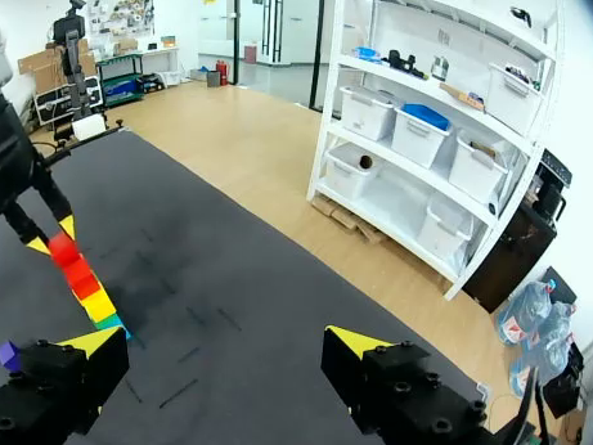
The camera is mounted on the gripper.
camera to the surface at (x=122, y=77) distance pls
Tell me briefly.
The depth is 108.3 inches.
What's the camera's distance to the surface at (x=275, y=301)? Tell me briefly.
It's 15.0 inches away.
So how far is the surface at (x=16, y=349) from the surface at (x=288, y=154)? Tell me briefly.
The distance is about 86.8 inches.
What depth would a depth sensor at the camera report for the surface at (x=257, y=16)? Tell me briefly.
It's 114.3 inches away.
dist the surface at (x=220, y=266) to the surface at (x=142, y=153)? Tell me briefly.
Estimated: 17.7 inches.
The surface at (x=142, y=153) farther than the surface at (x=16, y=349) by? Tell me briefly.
by 17.6 inches
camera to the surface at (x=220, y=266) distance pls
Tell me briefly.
16.1 inches.
